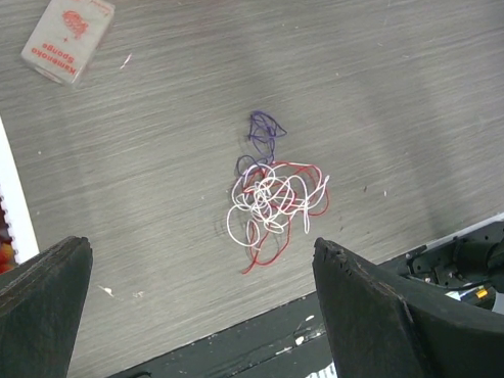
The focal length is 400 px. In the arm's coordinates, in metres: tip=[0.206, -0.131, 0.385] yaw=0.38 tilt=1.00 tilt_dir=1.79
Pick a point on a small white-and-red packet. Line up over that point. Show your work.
Small white-and-red packet: at (62, 44)
Going straight down, the gripper lands at: (131, 239)
Offset right in the picture ≈ -0.088 m
Offset up in the picture ≈ 0.231 m
Picture right, in the arm's axes = (cos(yaw), sin(yaw)) = (cos(0.38), sin(0.38)) = (0.929, 0.371)
Picture up, in the arm's axes = (-sin(yaw), cos(yaw)) = (-0.371, 0.929)
Move = offset right × picture right + offset up × picture up = -0.088 × (0.929, 0.371) + 0.231 × (-0.371, 0.929) = (-0.167, 0.182) m
Target = tip + move = (0.206, -0.131) + (-0.167, 0.182) = (0.039, 0.051) m
Length of the move = √((-0.167)² + 0.182²) = 0.247 m
Lined up before moving (within 0.02 m)? 0.247 ≥ 0.02, so no
